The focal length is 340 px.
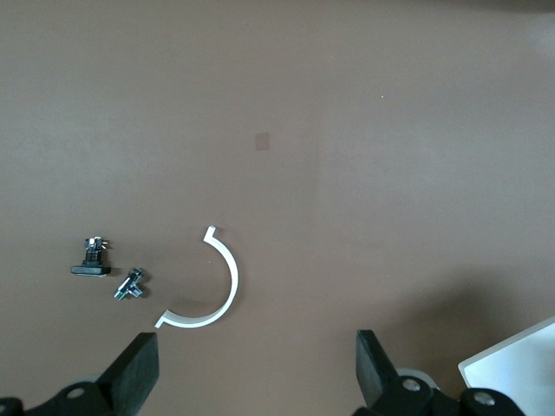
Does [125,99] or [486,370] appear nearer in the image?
[486,370]

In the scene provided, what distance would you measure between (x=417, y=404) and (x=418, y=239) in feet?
1.70

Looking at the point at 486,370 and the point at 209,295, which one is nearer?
the point at 486,370

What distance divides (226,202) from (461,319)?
45.6cm

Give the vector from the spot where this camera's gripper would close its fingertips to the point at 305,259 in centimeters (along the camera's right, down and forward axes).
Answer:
(5.4, 1.9, 41.1)

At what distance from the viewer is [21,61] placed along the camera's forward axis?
1.811 feet

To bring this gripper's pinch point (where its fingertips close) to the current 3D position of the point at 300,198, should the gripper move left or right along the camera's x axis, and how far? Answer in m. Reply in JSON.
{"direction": "right", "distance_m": 0.045}

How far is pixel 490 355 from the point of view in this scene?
14.74 inches

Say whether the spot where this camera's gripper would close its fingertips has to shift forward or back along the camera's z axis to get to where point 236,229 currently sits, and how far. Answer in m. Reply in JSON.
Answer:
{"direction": "forward", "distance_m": 0.407}

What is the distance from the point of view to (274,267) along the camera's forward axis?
576mm

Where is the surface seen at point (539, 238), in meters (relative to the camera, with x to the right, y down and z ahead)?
(0.448, 0.047, 0.575)

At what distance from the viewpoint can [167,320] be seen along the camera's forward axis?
0.56 m

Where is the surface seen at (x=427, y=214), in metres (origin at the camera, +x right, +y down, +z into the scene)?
(0.252, 0.005, 0.572)

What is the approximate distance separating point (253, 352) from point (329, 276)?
0.612 ft

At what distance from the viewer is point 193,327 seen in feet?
1.85

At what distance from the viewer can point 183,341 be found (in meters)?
0.58

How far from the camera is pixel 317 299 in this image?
1.901 ft

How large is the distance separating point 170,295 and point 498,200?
58.5cm

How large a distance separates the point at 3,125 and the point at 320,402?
0.72 metres

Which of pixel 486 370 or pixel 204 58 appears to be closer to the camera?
pixel 486 370

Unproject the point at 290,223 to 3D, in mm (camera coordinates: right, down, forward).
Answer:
(17, 19, 571)

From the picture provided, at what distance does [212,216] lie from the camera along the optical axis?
1.869 feet

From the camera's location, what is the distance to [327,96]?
55.9cm

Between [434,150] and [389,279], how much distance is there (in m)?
0.23

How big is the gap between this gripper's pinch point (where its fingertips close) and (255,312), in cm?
43.2
